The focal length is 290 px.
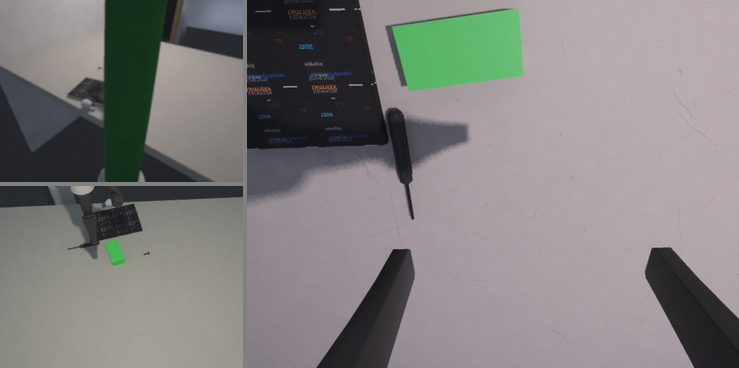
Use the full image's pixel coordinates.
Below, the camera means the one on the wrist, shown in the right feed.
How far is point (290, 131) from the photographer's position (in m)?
0.250

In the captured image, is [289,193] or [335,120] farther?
[289,193]

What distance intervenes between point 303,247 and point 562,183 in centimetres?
29.0

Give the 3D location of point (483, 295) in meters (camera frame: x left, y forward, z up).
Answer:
(0.011, 0.374, -0.142)

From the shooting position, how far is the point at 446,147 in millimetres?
271

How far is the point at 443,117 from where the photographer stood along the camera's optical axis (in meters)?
0.257

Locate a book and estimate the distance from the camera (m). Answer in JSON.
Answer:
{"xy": [310, 75], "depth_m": 0.228}

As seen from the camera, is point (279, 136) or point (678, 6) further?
point (279, 136)

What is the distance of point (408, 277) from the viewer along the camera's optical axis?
0.329 ft

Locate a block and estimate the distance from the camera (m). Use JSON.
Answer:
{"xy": [461, 49], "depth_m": 0.209}

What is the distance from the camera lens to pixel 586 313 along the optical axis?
15.69 inches

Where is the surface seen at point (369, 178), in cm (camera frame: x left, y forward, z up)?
(12.0, 28.5, 0.6)

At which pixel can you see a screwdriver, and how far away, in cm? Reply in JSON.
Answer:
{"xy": [401, 150], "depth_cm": 25.8}

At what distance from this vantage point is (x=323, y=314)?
38.3 centimetres

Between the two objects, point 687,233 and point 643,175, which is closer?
point 643,175

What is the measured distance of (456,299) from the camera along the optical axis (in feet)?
1.231

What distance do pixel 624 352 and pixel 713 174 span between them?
1.020 ft

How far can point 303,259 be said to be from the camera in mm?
335

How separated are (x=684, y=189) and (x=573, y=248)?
0.131 m

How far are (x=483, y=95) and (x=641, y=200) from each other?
19.5 centimetres
